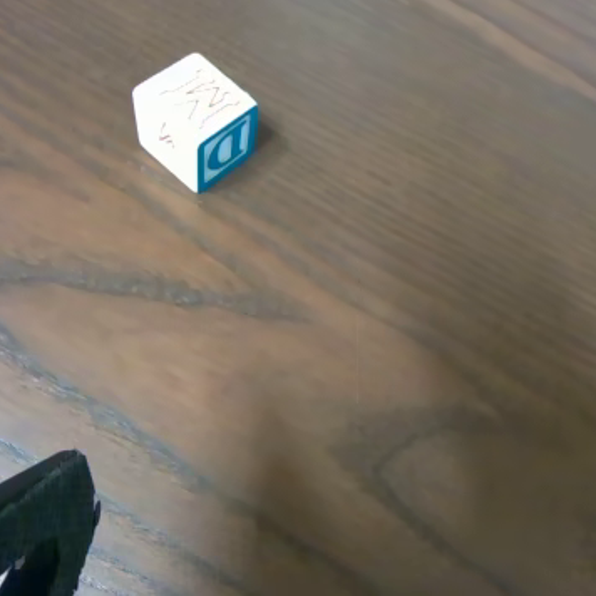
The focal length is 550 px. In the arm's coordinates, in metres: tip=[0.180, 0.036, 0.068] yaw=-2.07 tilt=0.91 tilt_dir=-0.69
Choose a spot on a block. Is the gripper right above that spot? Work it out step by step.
Block: pixel (196, 113)
Where the gripper would land: (287, 519)
Offset right in the picture ≈ -0.042 m
Offset up in the picture ≈ 0.119 m
Picture right, in the arm's axes = (cos(yaw), sin(yaw)) = (cos(-2.07), sin(-2.07)) = (-0.479, -0.878)
Picture up, in the arm's axes = (-sin(yaw), cos(yaw)) = (0.878, -0.479)
Move = offset right × picture right + offset up × picture up = -0.042 × (-0.479, -0.878) + 0.119 × (0.878, -0.479) = (0.125, -0.020) m
New position = tip + move = (0.180, 0.036) + (0.125, -0.020) = (0.305, 0.016) m
Distance to move = √(0.125² + (-0.020)²) = 0.127 m
Lined up (within 0.02 m)? 0.127 ≥ 0.02, so no
